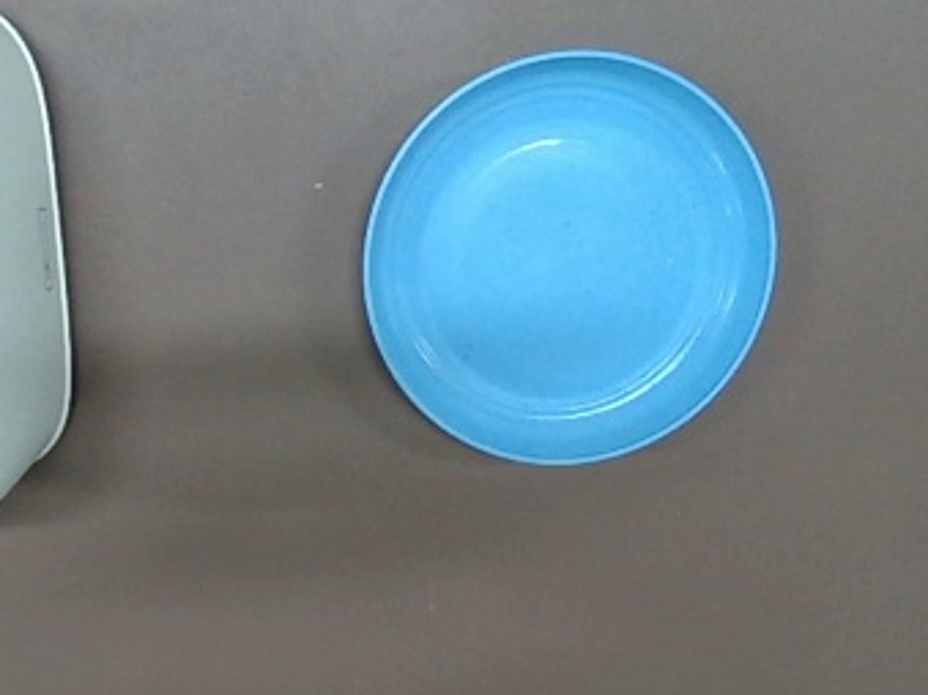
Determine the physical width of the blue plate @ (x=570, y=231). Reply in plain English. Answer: Just about 19.8 cm.
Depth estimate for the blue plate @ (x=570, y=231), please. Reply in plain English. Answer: The blue plate @ (x=570, y=231) sits about 52.1 cm away.
